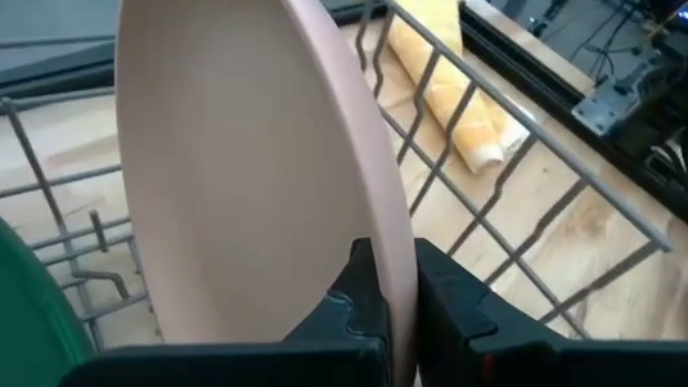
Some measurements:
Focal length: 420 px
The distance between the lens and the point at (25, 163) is 0.315 m.
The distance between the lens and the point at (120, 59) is 0.170 m.
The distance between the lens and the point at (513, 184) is 0.465 m.
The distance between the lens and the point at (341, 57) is 0.081 m.
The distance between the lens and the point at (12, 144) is 0.320 m.
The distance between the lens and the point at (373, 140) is 0.078 m.
